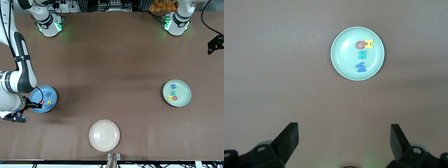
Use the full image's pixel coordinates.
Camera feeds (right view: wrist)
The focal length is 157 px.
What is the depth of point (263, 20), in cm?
59.2
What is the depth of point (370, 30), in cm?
56.6
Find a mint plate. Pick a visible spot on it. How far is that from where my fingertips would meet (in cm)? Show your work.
Where the fingertips would meet: at (344, 131), depth ~ 16.4 cm
Mint plate: at (341, 60), depth ~ 60.6 cm
Forward = object depth - fingertip depth = 60.6 - 16.4 = 44.2 cm
Right of the fingertips ~ -4.2 cm
Down from the fingertips ~ -10.7 cm
Total distance = sqrt(forward**2 + right**2 + down**2) = sqrt(44.2**2 + (-4.2)**2 + (-10.7)**2) = 45.7 cm
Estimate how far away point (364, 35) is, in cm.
58.6
